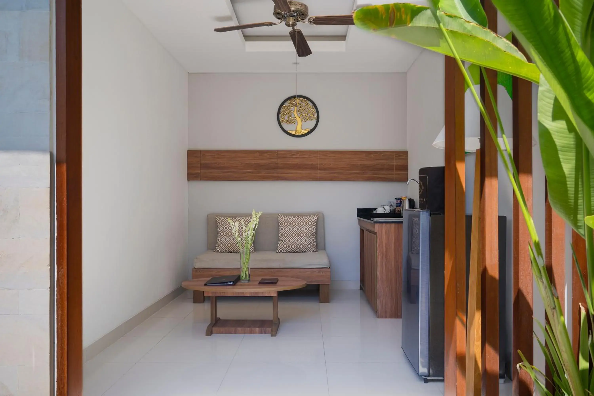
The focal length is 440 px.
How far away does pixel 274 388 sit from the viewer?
101 inches

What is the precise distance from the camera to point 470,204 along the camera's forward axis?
3527mm

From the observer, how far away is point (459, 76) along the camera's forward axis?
1.59m

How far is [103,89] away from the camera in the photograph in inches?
134

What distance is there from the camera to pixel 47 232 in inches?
75.3

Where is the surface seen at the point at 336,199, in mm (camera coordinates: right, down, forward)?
(523, 22, 5871)

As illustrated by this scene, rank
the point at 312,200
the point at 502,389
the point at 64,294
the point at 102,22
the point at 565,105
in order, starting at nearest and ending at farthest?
1. the point at 565,105
2. the point at 64,294
3. the point at 502,389
4. the point at 102,22
5. the point at 312,200

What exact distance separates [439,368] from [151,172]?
3245 mm

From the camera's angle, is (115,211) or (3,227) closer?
(3,227)

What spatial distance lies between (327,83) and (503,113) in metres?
3.96

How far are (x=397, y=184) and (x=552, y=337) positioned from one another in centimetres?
492

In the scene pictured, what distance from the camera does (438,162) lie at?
14.7 feet

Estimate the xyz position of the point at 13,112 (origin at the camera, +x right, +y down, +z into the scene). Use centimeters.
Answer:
(-123, -37, 192)

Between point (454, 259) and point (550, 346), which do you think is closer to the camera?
point (550, 346)

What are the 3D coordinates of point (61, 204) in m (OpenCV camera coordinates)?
(-1.03, 0.03, 1.91)

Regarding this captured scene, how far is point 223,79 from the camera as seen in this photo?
233 inches

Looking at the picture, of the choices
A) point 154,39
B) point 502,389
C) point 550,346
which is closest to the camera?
point 550,346

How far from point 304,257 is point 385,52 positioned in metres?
2.52

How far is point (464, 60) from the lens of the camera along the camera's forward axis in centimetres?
88

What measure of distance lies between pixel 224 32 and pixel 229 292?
2.65 m

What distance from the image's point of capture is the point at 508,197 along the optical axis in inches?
116

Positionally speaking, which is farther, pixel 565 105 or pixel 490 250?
pixel 490 250

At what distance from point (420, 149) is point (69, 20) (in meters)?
4.04
